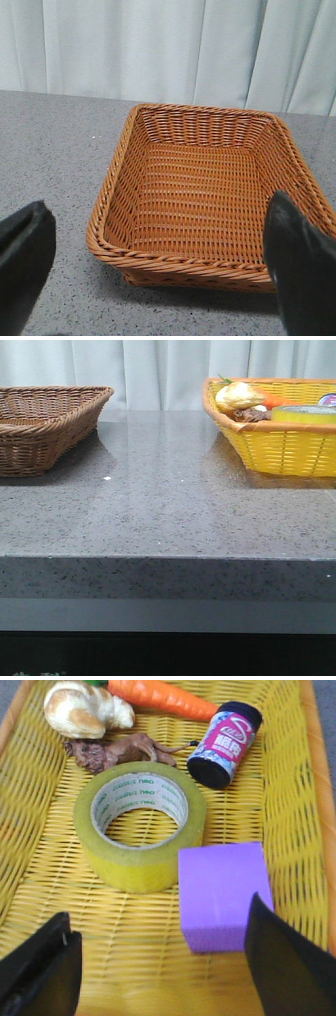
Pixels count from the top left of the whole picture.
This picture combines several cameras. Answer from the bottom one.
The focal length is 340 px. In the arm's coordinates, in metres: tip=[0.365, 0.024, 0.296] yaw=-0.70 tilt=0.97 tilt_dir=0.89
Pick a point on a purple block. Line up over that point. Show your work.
Purple block: pixel (224, 894)
Spot straight below the gripper: (169, 1003)
Offset right in the picture ~ 0.038 m
Offset up in the picture ~ 0.058 m
Picture right, in the arm's axes = (cos(yaw), sin(yaw)) = (cos(-0.70), sin(-0.70)) = (0.765, -0.644)
Picture up, in the arm's axes = (-sin(yaw), cos(yaw)) = (0.644, 0.765)
Move = offset right * picture right + offset up * picture up = 0.038 * (0.765, -0.644) + 0.058 * (0.644, 0.765) = (0.066, 0.020) m
Goal = tip + move = (0.365, 0.024) + (0.066, 0.020) = (0.431, 0.044) m
Distance to move = sqrt(0.066**2 + 0.020**2) = 0.069 m
Lined up before the move (within 0.02 m)? 0.069 >= 0.02, so no
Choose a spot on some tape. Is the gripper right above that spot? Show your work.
Tape: pixel (141, 825)
Spot straight below the gripper: (169, 1003)
Offset right in the picture ~ -0.023 m
Offset up in the picture ~ 0.166 m
Picture right, in the arm's axes = (cos(yaw), sin(yaw)) = (cos(-0.70), sin(-0.70)) = (0.765, -0.644)
Picture up, in the arm's axes = (-sin(yaw), cos(yaw)) = (0.644, 0.765)
Move = offset right * picture right + offset up * picture up = -0.023 * (0.765, -0.644) + 0.166 * (0.644, 0.765) = (0.089, 0.142) m
Goal = tip + move = (0.365, 0.024) + (0.089, 0.142) = (0.454, 0.166) m
Distance to move = sqrt(0.089**2 + 0.142**2) = 0.168 m
Lined up (within 0.02 m)? 0.168 >= 0.02, so no
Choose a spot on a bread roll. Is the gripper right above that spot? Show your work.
Bread roll: pixel (87, 709)
Spot straight below the gripper: (169, 1003)
Offset right in the picture ~ -0.069 m
Offset up in the picture ~ 0.249 m
Picture right, in the arm's axes = (cos(yaw), sin(yaw)) = (cos(-0.70), sin(-0.70)) = (0.765, -0.644)
Picture up, in the arm's axes = (-sin(yaw), cos(yaw)) = (0.644, 0.765)
Move = offset right * picture right + offset up * picture up = -0.069 * (0.765, -0.644) + 0.249 * (0.644, 0.765) = (0.108, 0.235) m
Goal = tip + move = (0.365, 0.024) + (0.108, 0.235) = (0.473, 0.259) m
Distance to move = sqrt(0.108**2 + 0.235**2) = 0.259 m
Lined up (within 0.02 m)? 0.259 >= 0.02, so no
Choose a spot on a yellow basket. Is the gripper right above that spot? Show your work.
Yellow basket: pixel (2, 863)
Spot straight below the gripper: (169, 1003)
Offset right in the picture ~ -0.139 m
Offset up in the picture ~ 0.116 m
Picture right, in the arm's axes = (cos(yaw), sin(yaw)) = (cos(-0.70), sin(-0.70)) = (0.765, -0.644)
Picture up, in the arm's axes = (-sin(yaw), cos(yaw)) = (0.644, 0.765)
Move = offset right * picture right + offset up * picture up = -0.139 * (0.765, -0.644) + 0.116 * (0.644, 0.765) = (-0.032, 0.178) m
Goal = tip + move = (0.365, 0.024) + (-0.032, 0.178) = (0.333, 0.202) m
Distance to move = sqrt((-0.032)**2 + 0.178**2) = 0.181 m
Lined up (within 0.02 m)? 0.181 >= 0.02, so no
